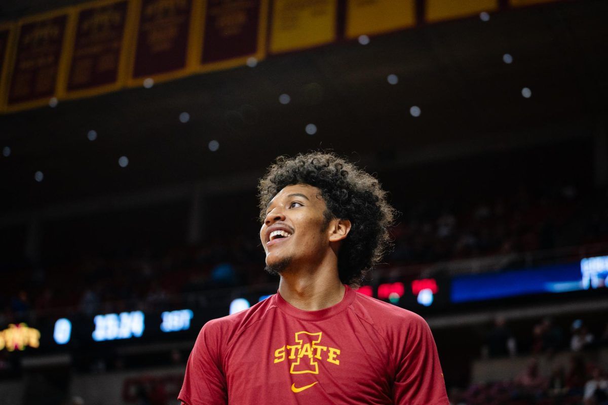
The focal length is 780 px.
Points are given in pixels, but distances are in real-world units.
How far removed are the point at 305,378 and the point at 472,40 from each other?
14364 millimetres

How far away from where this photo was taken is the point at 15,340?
17.9 meters

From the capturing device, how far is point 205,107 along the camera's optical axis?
62.2 ft

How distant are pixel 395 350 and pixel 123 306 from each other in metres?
15.9

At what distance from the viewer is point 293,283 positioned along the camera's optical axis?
2795 millimetres

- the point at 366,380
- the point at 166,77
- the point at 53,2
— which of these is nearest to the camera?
the point at 366,380

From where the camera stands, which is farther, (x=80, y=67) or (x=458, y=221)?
(x=458, y=221)

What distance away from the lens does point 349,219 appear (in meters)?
3.01

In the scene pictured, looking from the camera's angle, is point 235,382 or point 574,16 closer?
point 235,382

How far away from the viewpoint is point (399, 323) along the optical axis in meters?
2.63

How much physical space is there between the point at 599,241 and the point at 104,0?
10367mm

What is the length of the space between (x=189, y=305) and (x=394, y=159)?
7796 millimetres

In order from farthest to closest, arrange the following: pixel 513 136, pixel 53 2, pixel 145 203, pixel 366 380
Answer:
pixel 145 203 → pixel 513 136 → pixel 53 2 → pixel 366 380

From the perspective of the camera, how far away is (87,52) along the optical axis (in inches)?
562

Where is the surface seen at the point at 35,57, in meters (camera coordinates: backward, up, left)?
(-14.60, 2.71, 5.02)

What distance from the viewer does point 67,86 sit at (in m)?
14.3

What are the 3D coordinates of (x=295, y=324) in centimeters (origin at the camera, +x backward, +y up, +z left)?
(-271, -42, 3)

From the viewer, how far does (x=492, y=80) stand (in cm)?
1748

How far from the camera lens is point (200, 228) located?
78.2 feet

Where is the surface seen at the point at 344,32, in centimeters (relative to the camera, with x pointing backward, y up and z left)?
(-1285, 281, -66)

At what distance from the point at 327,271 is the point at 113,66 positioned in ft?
39.6

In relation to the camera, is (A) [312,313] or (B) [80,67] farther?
(B) [80,67]

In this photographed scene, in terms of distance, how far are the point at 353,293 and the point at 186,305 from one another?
14.1 metres
